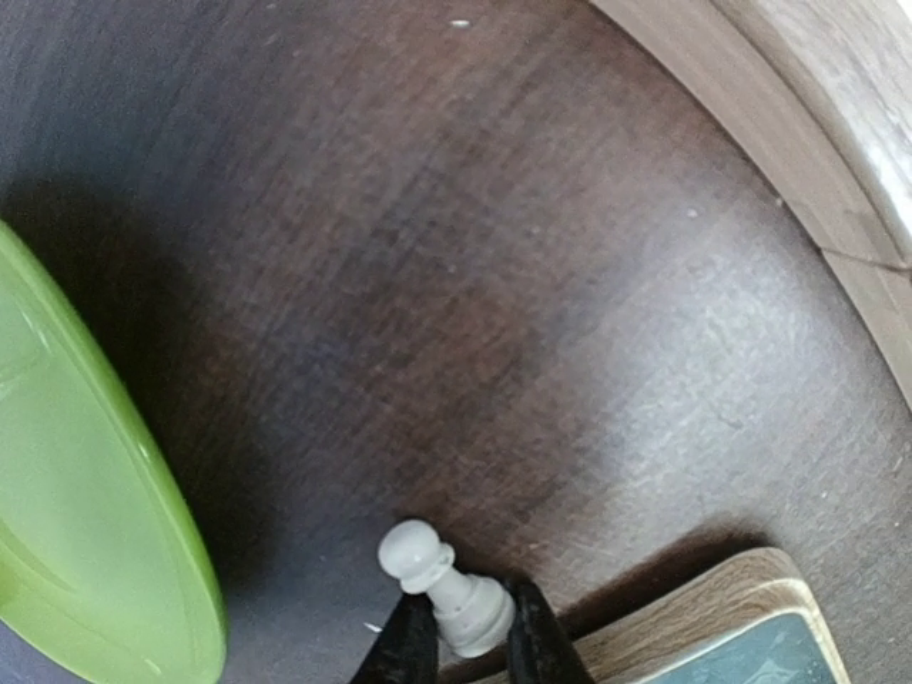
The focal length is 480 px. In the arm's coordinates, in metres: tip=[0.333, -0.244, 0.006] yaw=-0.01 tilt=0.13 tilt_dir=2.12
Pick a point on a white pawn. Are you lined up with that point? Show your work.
White pawn: pixel (435, 582)
Where the gripper would land: (473, 604)
Offset right in the image: about -0.007 m
Offset up in the image: about 0.015 m
Image right, in the arm's axes = (cos(yaw), sin(yaw)) = (cos(-0.01), sin(-0.01)) = (1.000, -0.010)
Image up, in the arm's axes = (-sin(yaw), cos(yaw)) = (0.010, 1.000)
Move = offset right * image right + offset up * image up = -0.007 * (1.000, -0.010) + 0.015 * (0.010, 1.000) = (-0.007, 0.015) m
Target = tip + move = (0.333, -0.244) + (-0.007, 0.015) = (0.326, -0.229) m
Length of the move = sqrt((-0.007)^2 + 0.015^2) = 0.017 m
Lined up (within 0.02 m)? 0.017 < 0.02, so yes
